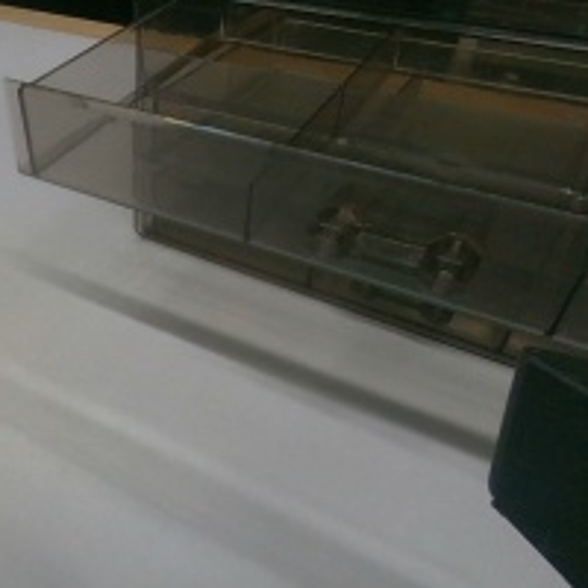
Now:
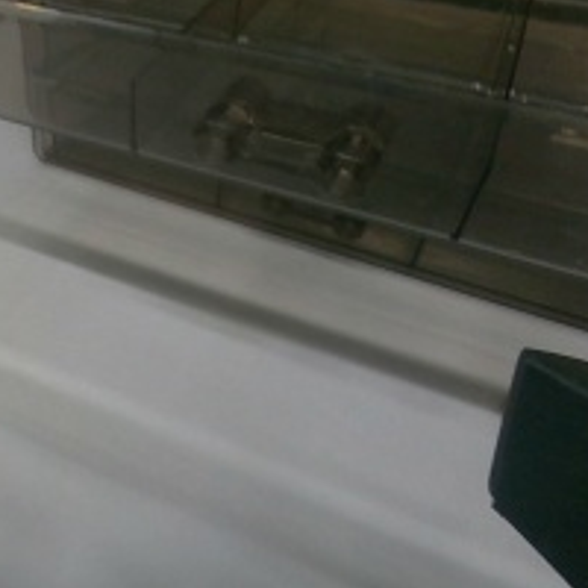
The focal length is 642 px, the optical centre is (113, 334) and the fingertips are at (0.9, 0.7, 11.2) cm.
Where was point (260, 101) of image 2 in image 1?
[365, 204]
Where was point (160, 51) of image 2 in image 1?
[272, 158]
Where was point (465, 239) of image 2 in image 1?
[559, 336]
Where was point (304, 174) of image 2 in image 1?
[408, 273]
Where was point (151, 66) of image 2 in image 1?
[265, 171]
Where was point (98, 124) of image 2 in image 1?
[210, 215]
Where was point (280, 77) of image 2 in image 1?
[387, 187]
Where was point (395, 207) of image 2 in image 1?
[488, 302]
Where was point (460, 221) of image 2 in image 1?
[554, 320]
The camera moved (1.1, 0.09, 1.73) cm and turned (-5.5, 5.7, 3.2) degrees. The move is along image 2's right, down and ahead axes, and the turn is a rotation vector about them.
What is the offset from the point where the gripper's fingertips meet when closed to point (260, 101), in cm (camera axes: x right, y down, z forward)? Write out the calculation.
In image 1: (365, 204)
Lens distortion: small
Without the rotation = (365, 204) rotated by (5.5, -5.7, -3.2) degrees = (290, 132)
Disparity in y = 132 - 101 = 31 px
Pixels from centre = 132 - 334 = -202 px
Depth = (focal length × move down - pixels from centre × move ahead) / disparity = (642 × 0.09 - (-202) × 1.73) / 31 = (57.78 - (-349.46)) / 31 = 407.24 / 31 = 13.1 cm
Right of the camera = (x - centre x) × depth / focal length = (260 - 113) × 13.1 / 642 = 3.0 cm
Down from the camera = (y - centre y) × depth / focal length = (101 - 334) × 13.1 / 642 = -4.8 cm
From the fingertips = (right, down, depth) - fingertips = (3.0, -4.8, 13.1) - (0.9, 0.7, 11.2) = (2.1, -5.5, 1.9) cm
Is that point where the fingertips would close? no
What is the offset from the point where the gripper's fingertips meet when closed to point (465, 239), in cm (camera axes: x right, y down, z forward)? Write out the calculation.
In image 1: (559, 336)
Lens distortion: small
Without the rotation = (559, 336) rotated by (5.5, -5.7, -3.2) degrees = (470, 254)
Disparity in y = 254 - 239 = 15 px
Pixels from centre = 254 - 334 = -80 px
Depth = (focal length × move down - pixels from centre × move ahead) / disparity = (642 × 0.09 - (-80) × 1.73) / 15 = (57.78 - (-138.4)) / 15 = 196.18 / 15 = 13.1 cm
Right of the camera = (x - centre x) × depth / focal length = (465 - 113) × 13.1 / 642 = 7.2 cm
Down from the camera = (y - centre y) × depth / focal length = (239 - 334) × 13.1 / 642 = -1.9 cm
From the fingertips = (right, down, depth) - fingertips = (7.2, -1.9, 13.1) - (0.9, 0.7, 11.2) = (6.3, -2.6, 1.9) cm
Is that point where the fingertips would close? no
